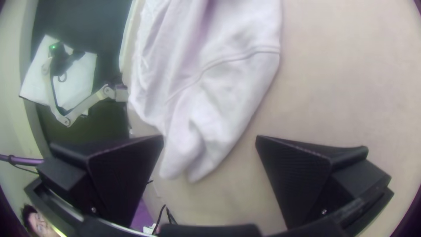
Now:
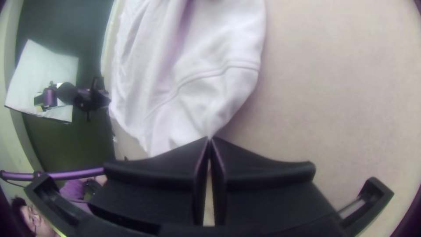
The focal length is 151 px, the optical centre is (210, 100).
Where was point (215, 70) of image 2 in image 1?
[240, 54]
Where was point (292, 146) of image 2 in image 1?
[309, 121]
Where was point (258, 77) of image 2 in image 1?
[280, 59]
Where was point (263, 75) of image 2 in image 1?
[283, 57]
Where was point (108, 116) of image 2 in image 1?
[126, 110]
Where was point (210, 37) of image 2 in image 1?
[233, 26]
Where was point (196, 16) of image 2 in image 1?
[220, 8]
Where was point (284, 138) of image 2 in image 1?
[302, 114]
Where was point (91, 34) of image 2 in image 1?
[110, 31]
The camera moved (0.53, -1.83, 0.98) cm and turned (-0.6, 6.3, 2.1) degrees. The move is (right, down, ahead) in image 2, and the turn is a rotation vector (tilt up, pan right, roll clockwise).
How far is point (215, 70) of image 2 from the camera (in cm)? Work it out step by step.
Same point in image 1: (240, 54)
Lens distortion: small
With the camera's turn undone = (240, 54) rotated by (0.6, -6.3, -2.1) degrees = (221, 52)
Parallax in y = 52 - 70 = -18 px
Pixels from centre = 52 - 100 = -48 px
Depth = (focal length * move down - pixels from centre * move ahead) / parallax = (151 * (-1.83) - (-48) * 0.98) / (-18) = (-276.33 - (-47.04)) / (-18) = -229.29 / (-18) = 12.7 cm
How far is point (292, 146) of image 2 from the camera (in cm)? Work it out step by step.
Same point in image 1: (309, 121)
Lens distortion: too large to triangulate
Depth by eye: about 8.3 cm
